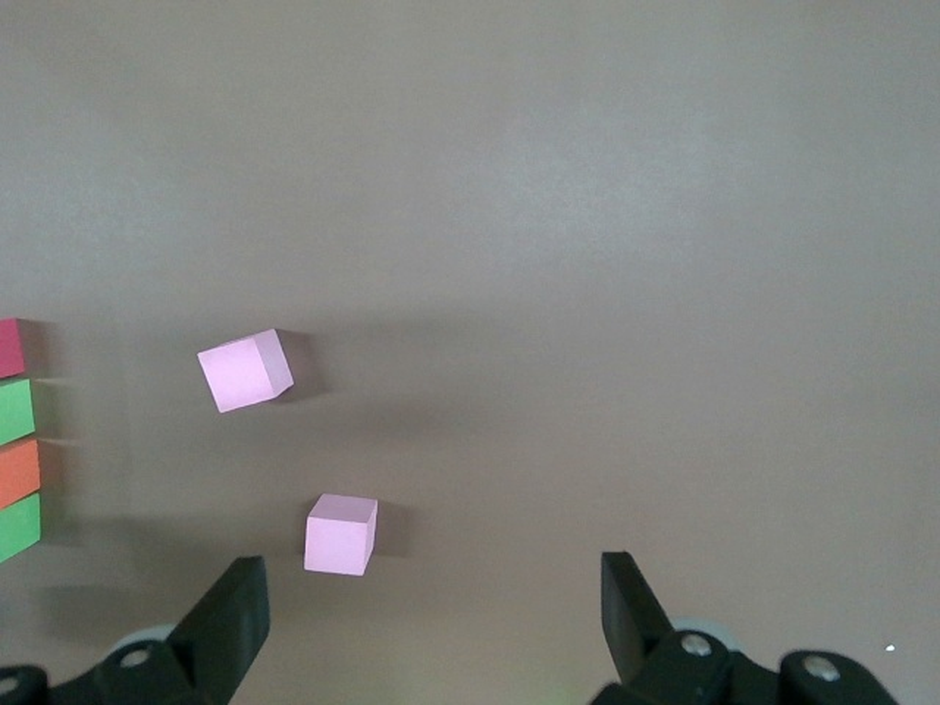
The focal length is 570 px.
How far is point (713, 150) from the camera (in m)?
0.56
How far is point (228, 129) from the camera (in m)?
0.56
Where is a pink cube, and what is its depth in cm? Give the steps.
Pixel: (341, 522)
Edge pixels: (336, 573), (344, 497)
Apparent span = sqrt((344 - 336)^2 + (573 - 497)^2) = 76 px
Physical span: about 7.8 cm
Distance from the camera = focal length * physical span / apparent span = 570 * 7.8 / 76 = 58.5 cm
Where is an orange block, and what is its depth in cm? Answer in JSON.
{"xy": [18, 456], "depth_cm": 60.7}
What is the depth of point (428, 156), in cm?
56.5
